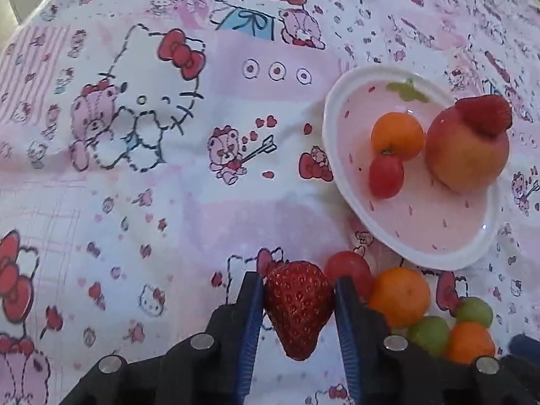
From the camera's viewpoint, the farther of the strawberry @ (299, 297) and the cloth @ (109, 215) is the cloth.
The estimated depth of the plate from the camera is 25 cm.
